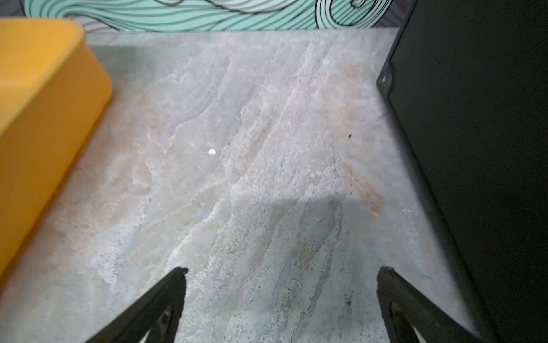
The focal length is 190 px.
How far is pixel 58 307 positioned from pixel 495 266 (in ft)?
1.057

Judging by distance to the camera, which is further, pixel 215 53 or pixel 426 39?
pixel 215 53

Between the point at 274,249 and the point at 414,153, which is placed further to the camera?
the point at 414,153

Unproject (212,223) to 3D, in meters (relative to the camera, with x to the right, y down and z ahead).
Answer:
(-0.064, 0.048, 0.186)

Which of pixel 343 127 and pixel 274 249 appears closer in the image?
pixel 274 249

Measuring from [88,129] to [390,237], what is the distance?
0.347 meters

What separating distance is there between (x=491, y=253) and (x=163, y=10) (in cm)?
55.2

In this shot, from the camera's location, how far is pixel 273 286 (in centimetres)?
16.1

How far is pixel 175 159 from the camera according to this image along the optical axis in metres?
0.221

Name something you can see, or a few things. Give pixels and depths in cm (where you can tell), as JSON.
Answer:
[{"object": "storage box", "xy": [44, 104]}, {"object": "black briefcase", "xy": [474, 119], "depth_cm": 13.7}]

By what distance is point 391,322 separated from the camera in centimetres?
8.6

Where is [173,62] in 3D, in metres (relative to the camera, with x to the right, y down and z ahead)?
(-0.171, -0.163, 0.313)

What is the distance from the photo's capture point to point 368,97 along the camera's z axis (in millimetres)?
276

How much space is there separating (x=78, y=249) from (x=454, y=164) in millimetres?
330

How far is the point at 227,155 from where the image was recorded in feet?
0.735

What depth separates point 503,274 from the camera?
12.4 cm

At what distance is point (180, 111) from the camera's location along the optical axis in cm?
25.8

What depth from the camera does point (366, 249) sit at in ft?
0.579
